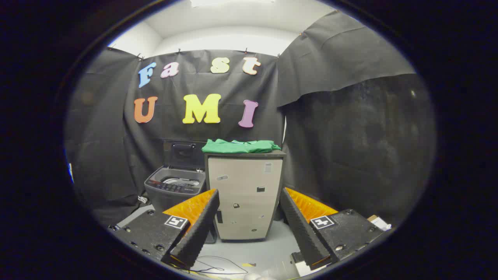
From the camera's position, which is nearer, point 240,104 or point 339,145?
point 339,145

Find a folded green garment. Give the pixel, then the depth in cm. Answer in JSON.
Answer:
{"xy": [239, 146], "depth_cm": 60.0}

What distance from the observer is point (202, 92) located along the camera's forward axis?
1.048 metres

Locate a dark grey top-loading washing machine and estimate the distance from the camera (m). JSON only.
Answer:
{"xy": [173, 187], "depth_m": 0.556}

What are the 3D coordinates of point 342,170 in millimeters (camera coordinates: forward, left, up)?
(542, -499, -185)

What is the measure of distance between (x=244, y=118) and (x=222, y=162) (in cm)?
75.3

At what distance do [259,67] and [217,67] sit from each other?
1.487ft

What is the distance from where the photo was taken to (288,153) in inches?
43.74

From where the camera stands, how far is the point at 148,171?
3.351ft

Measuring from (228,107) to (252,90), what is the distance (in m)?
0.310

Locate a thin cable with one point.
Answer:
[218,266]

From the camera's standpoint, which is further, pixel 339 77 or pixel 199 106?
pixel 199 106

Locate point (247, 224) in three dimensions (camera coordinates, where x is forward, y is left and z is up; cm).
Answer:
(59.1, 3.1, -57.0)

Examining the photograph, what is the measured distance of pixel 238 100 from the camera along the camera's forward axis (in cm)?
114.2

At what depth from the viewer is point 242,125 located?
1204mm

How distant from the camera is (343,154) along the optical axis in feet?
1.792

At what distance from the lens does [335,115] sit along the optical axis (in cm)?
58.6

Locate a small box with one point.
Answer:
(379,222)

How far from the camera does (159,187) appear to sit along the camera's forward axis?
50.6cm

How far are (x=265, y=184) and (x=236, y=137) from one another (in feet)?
2.403

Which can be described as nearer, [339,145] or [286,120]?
[339,145]

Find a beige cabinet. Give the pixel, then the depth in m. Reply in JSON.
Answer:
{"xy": [245, 195], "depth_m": 0.563}
